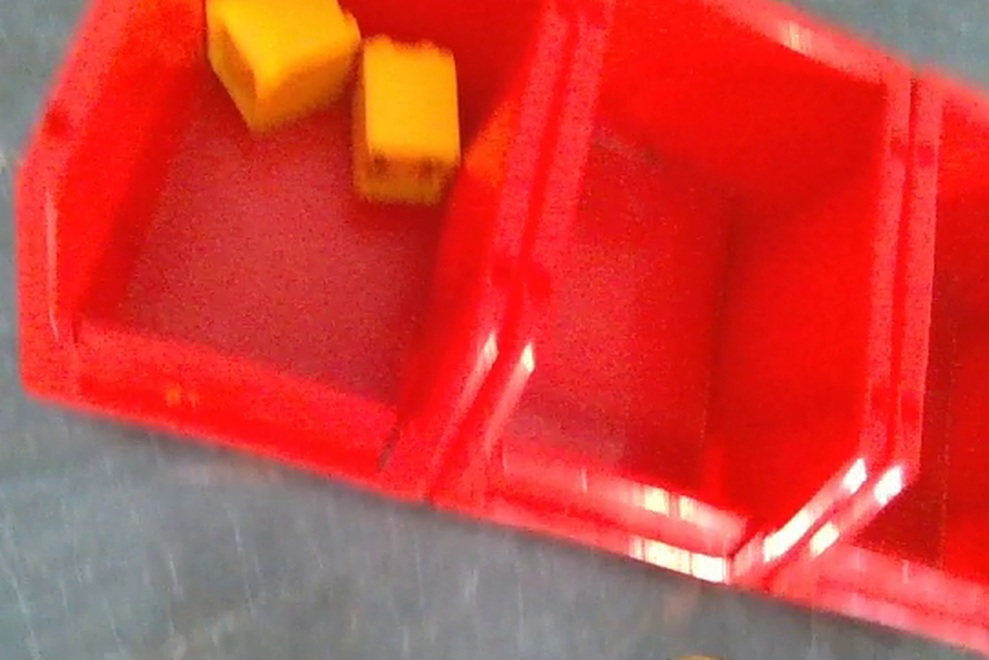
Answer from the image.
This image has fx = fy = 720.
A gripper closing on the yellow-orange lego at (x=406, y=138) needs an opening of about 3.5 cm.
